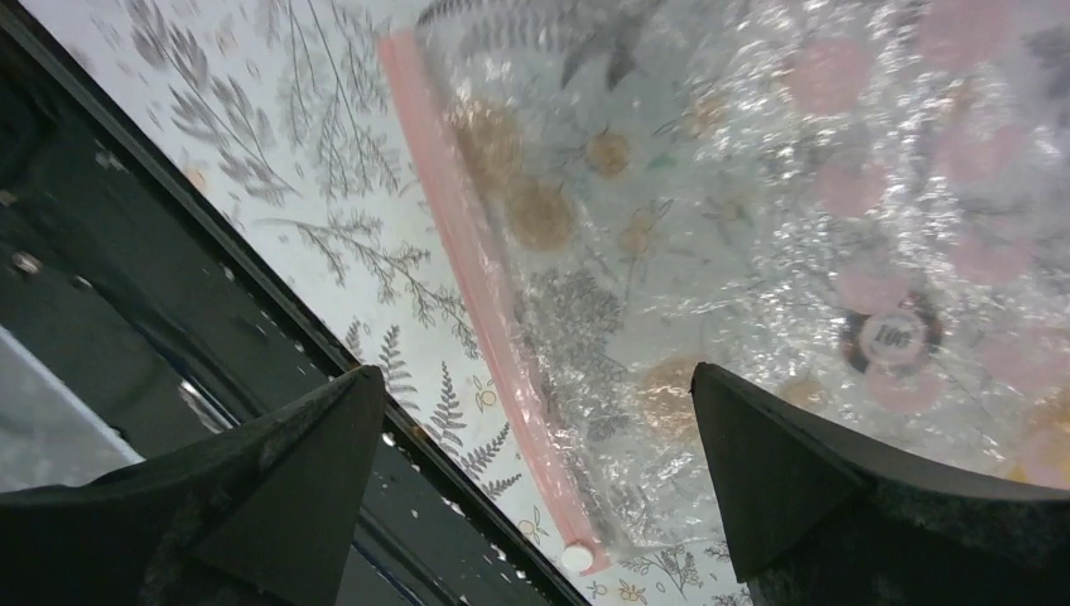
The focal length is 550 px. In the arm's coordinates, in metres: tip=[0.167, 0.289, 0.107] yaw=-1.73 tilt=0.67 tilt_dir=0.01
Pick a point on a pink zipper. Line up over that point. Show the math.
Pink zipper: pixel (454, 205)
Going straight down, the gripper lands at: (569, 300)
Error right in the image ≈ -0.051 m
Error up in the image ≈ 0.042 m
Image right, in the arm's axes = (cos(yaw), sin(yaw)) = (cos(-1.73), sin(-1.73)) = (-0.159, -0.987)
Image up, in the arm's axes = (-sin(yaw), cos(yaw)) = (0.987, -0.159)
Move = error right × image right + error up × image up = -0.051 × (-0.159, -0.987) + 0.042 × (0.987, -0.159) = (0.050, 0.044) m
New position = tip + move = (0.167, 0.289) + (0.050, 0.044) = (0.217, 0.333) m
Distance to move = √(0.050² + 0.044²) = 0.067 m
Lined up already (within 0.02 m)? 0.067 ≥ 0.02, so no
